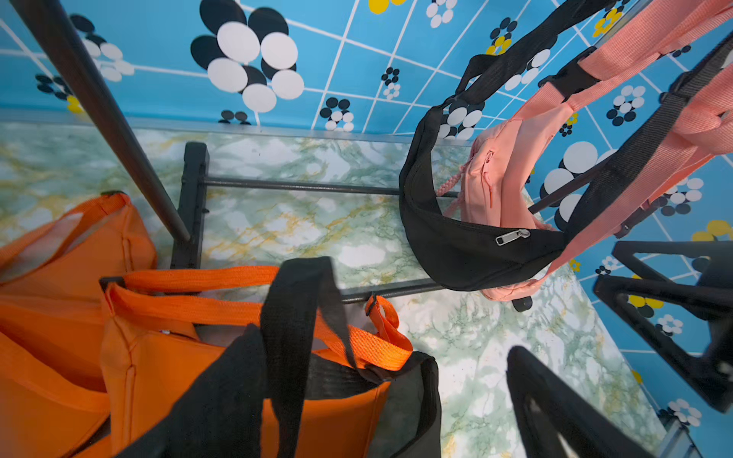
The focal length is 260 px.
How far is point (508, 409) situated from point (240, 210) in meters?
0.527

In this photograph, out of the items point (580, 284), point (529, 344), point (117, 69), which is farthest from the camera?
point (580, 284)

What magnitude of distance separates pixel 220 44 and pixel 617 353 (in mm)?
965

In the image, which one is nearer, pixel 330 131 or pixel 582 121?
pixel 330 131

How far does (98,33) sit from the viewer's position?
1.058ft

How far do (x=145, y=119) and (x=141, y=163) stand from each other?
0.282 m

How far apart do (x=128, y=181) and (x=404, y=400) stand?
481 millimetres

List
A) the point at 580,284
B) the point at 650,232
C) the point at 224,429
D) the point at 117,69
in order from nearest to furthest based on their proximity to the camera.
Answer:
the point at 224,429 → the point at 117,69 → the point at 650,232 → the point at 580,284

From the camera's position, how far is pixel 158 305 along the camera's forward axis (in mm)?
281

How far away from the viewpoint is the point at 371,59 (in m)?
0.472

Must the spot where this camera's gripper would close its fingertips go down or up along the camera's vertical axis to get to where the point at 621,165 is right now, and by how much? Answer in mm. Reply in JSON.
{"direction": "up", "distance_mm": 101}

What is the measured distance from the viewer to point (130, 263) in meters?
0.308

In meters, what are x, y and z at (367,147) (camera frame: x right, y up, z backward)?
(-0.026, 0.145, -0.583)

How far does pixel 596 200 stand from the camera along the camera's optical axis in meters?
0.302

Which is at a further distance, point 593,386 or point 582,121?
point 582,121

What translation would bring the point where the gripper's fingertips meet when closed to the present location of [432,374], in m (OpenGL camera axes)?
(0.080, -0.172, -0.288)

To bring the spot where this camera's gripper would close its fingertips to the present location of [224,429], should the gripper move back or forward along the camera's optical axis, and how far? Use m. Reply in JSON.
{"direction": "back", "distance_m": 0.028}

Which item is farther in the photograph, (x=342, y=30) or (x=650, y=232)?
(x=650, y=232)

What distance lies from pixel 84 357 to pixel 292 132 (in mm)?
410

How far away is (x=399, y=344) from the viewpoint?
0.346 meters

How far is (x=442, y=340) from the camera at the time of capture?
0.432 metres

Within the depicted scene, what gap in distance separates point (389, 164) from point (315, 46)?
10.17 inches

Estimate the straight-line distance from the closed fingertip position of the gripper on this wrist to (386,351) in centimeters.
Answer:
23.1

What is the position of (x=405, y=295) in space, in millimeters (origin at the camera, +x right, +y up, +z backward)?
(46, -128, -438)

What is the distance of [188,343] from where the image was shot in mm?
271

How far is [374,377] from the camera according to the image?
313 mm

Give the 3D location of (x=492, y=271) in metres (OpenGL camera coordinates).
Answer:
(0.156, -0.072, -0.354)
